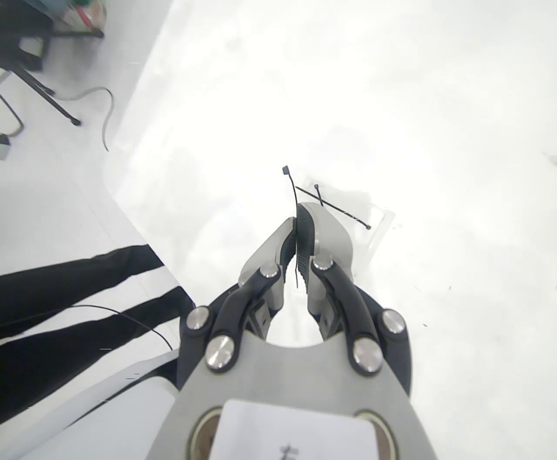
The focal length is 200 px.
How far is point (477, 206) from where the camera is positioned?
18.0 centimetres

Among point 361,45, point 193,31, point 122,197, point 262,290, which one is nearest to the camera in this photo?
point 262,290

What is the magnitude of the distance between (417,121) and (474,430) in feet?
1.01

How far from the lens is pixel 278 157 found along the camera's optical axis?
0.817ft

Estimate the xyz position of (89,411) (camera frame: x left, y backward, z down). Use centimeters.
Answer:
(27.2, -25.1, 25.9)

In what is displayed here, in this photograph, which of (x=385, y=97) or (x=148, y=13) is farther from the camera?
(x=148, y=13)

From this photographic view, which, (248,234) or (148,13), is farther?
(148,13)

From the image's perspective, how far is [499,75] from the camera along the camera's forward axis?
170 millimetres

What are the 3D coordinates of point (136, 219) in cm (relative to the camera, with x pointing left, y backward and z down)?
(27.9, -34.0, 0.8)

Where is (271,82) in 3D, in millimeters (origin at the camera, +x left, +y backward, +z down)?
(30, -248, -171)

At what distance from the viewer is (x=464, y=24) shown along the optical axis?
0.18 metres

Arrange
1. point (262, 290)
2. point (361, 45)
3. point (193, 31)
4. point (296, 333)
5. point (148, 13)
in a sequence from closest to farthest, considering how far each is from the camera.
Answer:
point (262, 290) < point (361, 45) < point (296, 333) < point (193, 31) < point (148, 13)

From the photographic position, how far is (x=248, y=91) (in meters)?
0.26

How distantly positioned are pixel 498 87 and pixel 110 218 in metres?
2.16

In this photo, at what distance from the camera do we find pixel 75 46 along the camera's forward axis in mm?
1523

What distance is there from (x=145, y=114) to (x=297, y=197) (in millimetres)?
309

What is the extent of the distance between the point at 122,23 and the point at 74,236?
68.62 inches

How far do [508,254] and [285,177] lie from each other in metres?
0.23

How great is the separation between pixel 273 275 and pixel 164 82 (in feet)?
1.27

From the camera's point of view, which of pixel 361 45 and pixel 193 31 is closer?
pixel 361 45

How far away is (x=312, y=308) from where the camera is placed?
0.301 feet

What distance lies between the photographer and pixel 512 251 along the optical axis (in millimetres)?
172

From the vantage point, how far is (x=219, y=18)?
0.896 ft
